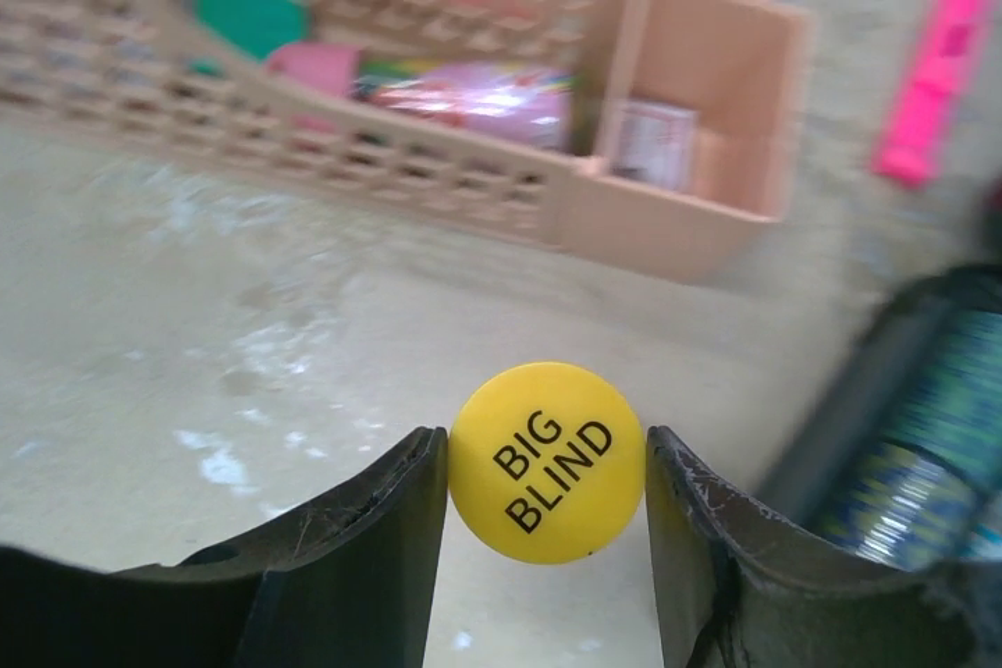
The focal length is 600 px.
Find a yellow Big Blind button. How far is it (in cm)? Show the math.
Pixel: (547, 434)
Edge pixels: (546, 362), (546, 562)
Apparent span = 562 - 362 = 200 px
Physical span: about 4.8 cm
Depth = focal length * physical span / apparent span = 600 * 4.8 / 200 = 14.4 cm
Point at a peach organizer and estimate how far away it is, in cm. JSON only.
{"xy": [89, 75], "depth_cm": 20.0}
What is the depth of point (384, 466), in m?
0.112
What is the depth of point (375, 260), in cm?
26.9
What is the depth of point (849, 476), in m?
0.230
